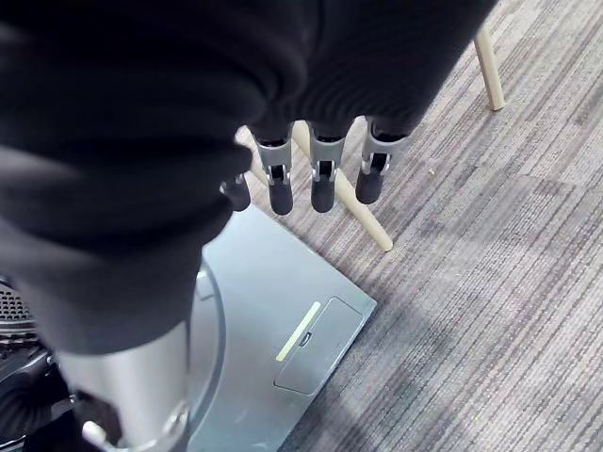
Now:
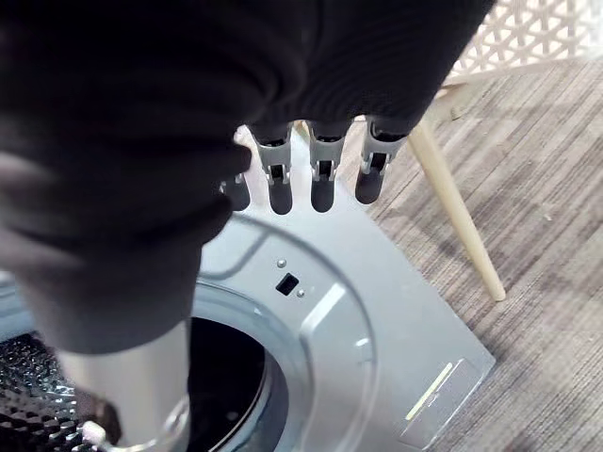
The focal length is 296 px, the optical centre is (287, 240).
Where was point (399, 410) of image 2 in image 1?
[270, 351]
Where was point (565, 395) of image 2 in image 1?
[435, 328]
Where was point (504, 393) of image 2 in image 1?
[386, 333]
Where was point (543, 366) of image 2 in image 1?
[419, 304]
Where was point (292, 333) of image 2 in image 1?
hidden
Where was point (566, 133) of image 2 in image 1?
[453, 94]
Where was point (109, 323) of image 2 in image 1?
on the gripper
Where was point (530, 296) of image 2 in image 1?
[412, 243]
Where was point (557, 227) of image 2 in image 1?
[438, 179]
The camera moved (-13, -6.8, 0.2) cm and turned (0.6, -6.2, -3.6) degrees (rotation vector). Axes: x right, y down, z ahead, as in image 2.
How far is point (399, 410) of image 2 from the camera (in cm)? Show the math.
Match in image 1: (270, 351)
Lens distortion: small
With the camera's turn undone = (270, 351) rotated by (-0.6, 6.2, 3.6) degrees = (295, 354)
Shift in x = 295 - 399 = -104 px
Pixels from centre = 295 - 287 = 8 px
Depth = (focal length × move right - pixels from centre × move ahead) / shift = (296 × (-13) - 8 × 0.2) / (-104) = (-3848 - 1.6) / (-104) = -3849.6 / (-104) = 37.0 cm
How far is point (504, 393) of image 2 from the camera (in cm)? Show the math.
Match in image 1: (386, 333)
Lens distortion: small
With the camera's turn undone = (386, 333) rotated by (-0.6, 6.2, 3.6) degrees = (417, 348)
Shift in x = 417 - 504 = -87 px
Pixels from centre = 417 - 287 = 130 px
Depth = (focal length × move right - pixels from centre × move ahead) / shift = (296 × (-13) - 130 × 0.2) / (-87) = (-3848 - 26) / (-87) = -3874 / (-87) = 44.5 cm
